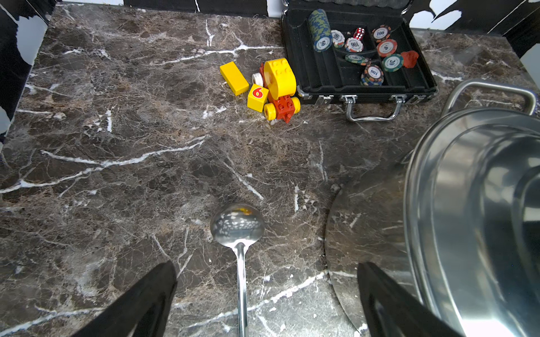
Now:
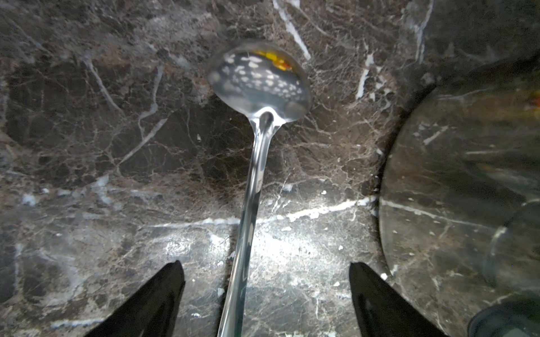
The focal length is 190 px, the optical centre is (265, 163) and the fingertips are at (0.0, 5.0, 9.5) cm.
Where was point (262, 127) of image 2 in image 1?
[239, 251]
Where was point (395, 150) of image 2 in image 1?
[327, 235]
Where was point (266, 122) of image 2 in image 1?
[241, 248]
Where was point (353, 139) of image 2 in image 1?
[301, 235]
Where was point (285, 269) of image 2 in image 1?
out of view
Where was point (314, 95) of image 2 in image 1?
[270, 217]
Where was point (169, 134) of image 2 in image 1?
[193, 263]
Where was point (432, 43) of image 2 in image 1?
[330, 168]
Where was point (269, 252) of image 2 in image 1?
[264, 330]
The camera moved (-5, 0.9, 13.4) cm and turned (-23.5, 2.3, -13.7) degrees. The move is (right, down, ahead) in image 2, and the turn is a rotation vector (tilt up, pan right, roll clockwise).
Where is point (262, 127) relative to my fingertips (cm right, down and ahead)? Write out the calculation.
In image 1: (239, 251)
Lens distortion: small
Without the rotation = (239, 251) rotated by (23.5, -2.3, 13.7) degrees = (224, 160)
Parallax in x = 224 − 262 = -38 px
Pixels from centre = 224 − 265 = -41 px
Depth = (focal length × move right − pixels from centre × move ahead) / parallax = (190 × (-5) − (-41) × 13.4) / (-38) = (-950 − (-549.4)) / (-38) = -400.6 / (-38) = 10.5 cm
Right of the camera = (x − centre x) × depth / focal length = (262 − 265) × 10.5 / 190 = -0.2 cm
Down from the camera = (y − centre y) × depth / focal length = (127 − 163) × 10.5 / 190 = -2.0 cm
From the fingertips = (right, down, depth) − fingertips = (-0.2, -2.0, 10.5) − (0.0, 5.0, 9.5) = (-0.2, -7.0, 1.0) cm
Between the fingers? no
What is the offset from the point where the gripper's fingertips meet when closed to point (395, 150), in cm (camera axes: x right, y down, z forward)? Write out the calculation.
In image 1: (327, 235)
Lens distortion: small
Without the rotation = (327, 235) rotated by (23.5, -2.3, 13.7) degrees = (306, 165)
Parallax in x = 306 − 395 = -89 px
Pixels from centre = 306 − 265 = 41 px
Depth = (focal length × move right − pixels from centre × move ahead) / parallax = (190 × (-5) − 41 × 13.4) / (-89) = (-950 − 549.4) / (-89) = -1499.4 / (-89) = 16.8 cm
Right of the camera = (x − centre x) × depth / focal length = (395 − 265) × 16.8 / 190 = 11.5 cm
Down from the camera = (y − centre y) × depth / focal length = (150 − 163) × 16.8 / 190 = -1.1 cm
From the fingertips = (right, down, depth) − fingertips = (11.5, -1.1, 16.8) − (0.0, 5.0, 9.5) = (11.5, -6.1, 7.3) cm
Between the fingers? no
